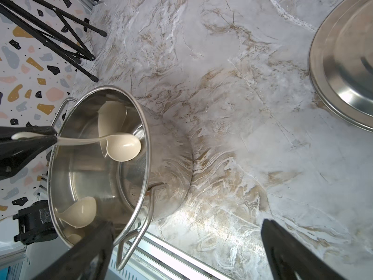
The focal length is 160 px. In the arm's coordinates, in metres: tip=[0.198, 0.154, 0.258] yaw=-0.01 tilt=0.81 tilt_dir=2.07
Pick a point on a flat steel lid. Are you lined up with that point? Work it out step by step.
Flat steel lid: at (366, 72)
Going straight down, the gripper lands at: (246, 193)
Error right in the picture ≈ 0.196 m
Error up in the picture ≈ 0.181 m
Picture right, in the arm's axes = (cos(yaw), sin(yaw)) = (cos(-0.01), sin(-0.01)) = (1.000, -0.010)
Picture up, in the arm's axes = (-sin(yaw), cos(yaw)) = (0.010, 1.000)
Move = error right × picture right + error up × picture up = 0.196 × (1.000, -0.010) + 0.181 × (0.010, 1.000) = (0.198, 0.179) m
Target = tip + move = (0.198, 0.154) + (0.198, 0.179) = (0.396, 0.333) m
Length of the move = √(0.198² + 0.179²) = 0.267 m
Lined up (within 0.02 m)? 0.267 ≥ 0.02, so no
